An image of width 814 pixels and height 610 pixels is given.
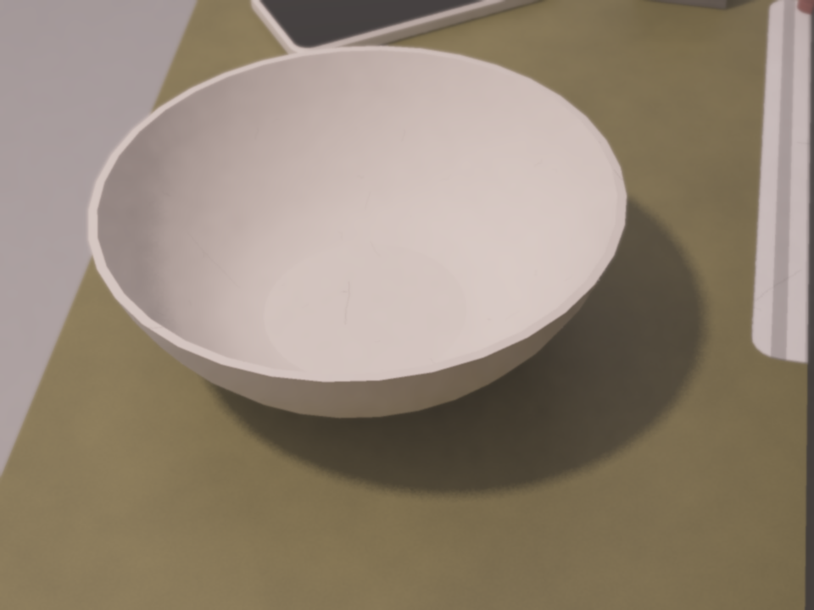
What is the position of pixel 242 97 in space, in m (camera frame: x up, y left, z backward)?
(0.078, 0.062, -0.481)

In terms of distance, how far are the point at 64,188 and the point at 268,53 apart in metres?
1.283

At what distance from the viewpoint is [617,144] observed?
21.16 inches

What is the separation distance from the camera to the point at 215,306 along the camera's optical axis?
1.495 ft

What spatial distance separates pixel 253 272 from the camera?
1.558ft

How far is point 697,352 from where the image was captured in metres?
0.447

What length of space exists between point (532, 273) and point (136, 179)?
14.4cm

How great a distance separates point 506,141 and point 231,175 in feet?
0.342

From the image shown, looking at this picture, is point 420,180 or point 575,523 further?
point 420,180

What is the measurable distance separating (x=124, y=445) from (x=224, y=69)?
22.7 centimetres

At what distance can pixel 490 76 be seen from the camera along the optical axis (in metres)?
0.477

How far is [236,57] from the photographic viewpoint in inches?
23.44

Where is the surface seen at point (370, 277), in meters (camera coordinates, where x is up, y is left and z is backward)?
(0.010, 0.014, -0.474)

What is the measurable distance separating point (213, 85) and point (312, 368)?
0.115 metres

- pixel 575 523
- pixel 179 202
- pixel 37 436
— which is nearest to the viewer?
pixel 575 523

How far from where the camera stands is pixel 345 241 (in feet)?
1.605

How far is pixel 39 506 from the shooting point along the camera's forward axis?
40.5cm

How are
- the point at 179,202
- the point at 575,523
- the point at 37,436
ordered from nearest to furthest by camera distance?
the point at 575,523
the point at 37,436
the point at 179,202

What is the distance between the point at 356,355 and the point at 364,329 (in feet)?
0.042

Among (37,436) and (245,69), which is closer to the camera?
(37,436)

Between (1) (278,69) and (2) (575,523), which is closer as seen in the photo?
(2) (575,523)

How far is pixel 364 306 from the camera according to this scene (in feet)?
1.519

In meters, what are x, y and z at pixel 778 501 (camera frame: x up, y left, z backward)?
(-0.061, -0.116, -0.398)
